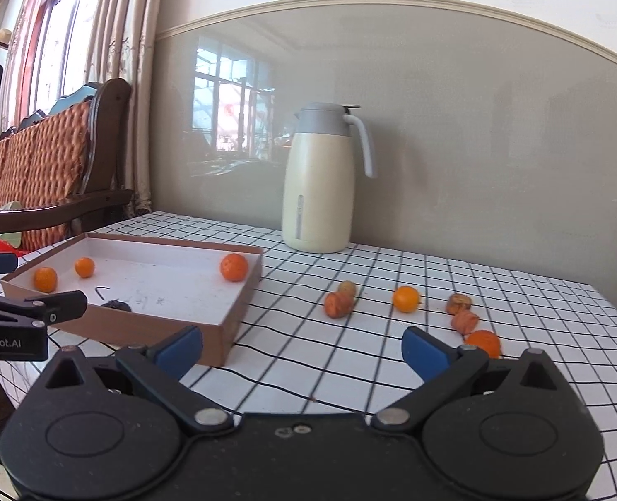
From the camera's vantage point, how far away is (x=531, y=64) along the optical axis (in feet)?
1.41

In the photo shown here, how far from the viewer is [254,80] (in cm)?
64.8

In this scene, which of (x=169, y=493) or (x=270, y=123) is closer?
(x=169, y=493)

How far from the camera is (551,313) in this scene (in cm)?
36.9

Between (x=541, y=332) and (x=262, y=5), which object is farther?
(x=262, y=5)

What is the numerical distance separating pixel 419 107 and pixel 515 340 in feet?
1.53

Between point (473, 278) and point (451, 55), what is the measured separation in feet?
1.47

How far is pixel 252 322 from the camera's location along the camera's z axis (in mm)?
333

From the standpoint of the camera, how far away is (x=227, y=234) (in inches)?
25.09

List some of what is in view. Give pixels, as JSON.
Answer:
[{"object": "checked tablecloth", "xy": [584, 370]}]

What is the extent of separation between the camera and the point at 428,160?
0.57m

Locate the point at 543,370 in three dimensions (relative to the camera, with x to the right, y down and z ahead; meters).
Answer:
(0.070, 0.035, 0.066)

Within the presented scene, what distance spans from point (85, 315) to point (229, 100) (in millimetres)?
619

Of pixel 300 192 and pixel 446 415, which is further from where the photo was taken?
pixel 300 192

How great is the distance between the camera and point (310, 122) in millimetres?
506

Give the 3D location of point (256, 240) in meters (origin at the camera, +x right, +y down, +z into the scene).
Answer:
(-0.104, -0.020, 0.611)

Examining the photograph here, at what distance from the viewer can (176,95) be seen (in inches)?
28.71

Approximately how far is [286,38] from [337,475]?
2.509 feet
